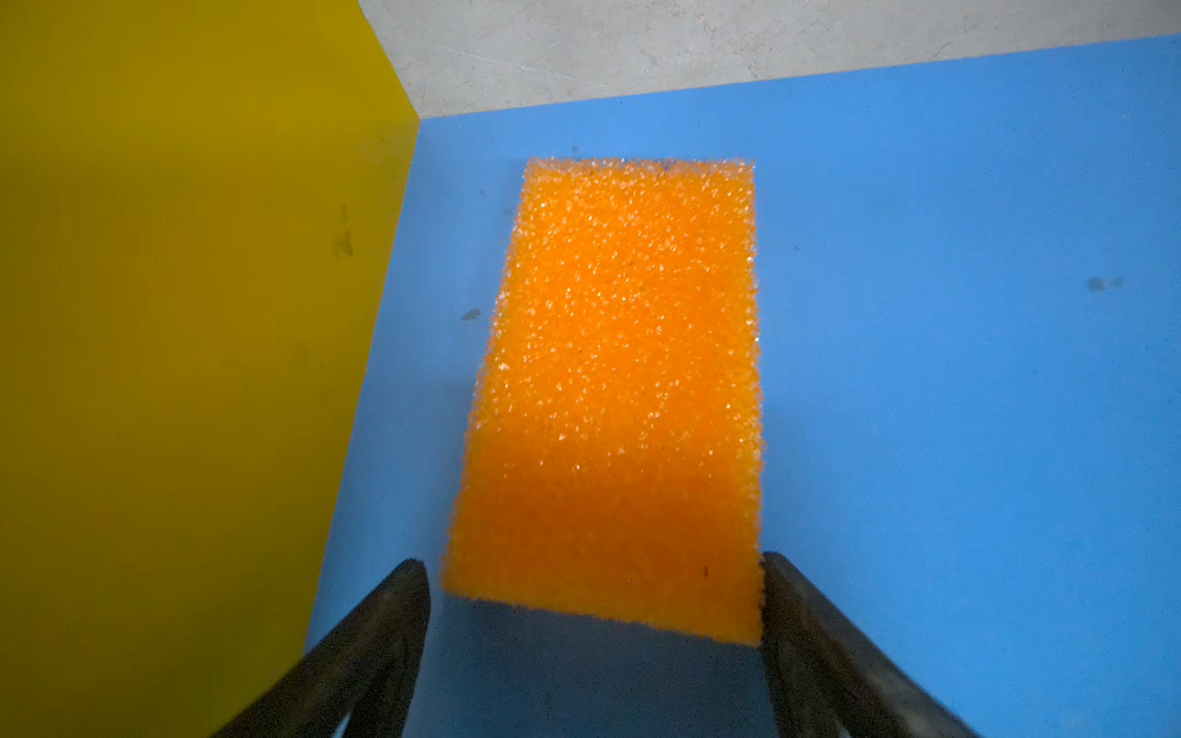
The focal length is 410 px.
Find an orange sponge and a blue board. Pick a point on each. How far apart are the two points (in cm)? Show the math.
Orange sponge: pixel (620, 383), depth: about 10.3 cm
Blue board: pixel (958, 320), depth: about 11.6 cm
Offset in the image plane: about 9.8 cm
Depth offset = 11.6 - 10.3 = 1.3 cm
Distance = sqrt(offset in the image plane^2 + depth offset^2) = sqrt(9.8^2 + 1.3^2) = 9.9 cm
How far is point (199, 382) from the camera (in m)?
0.082
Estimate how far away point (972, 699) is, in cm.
8.6
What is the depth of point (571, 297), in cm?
11.2
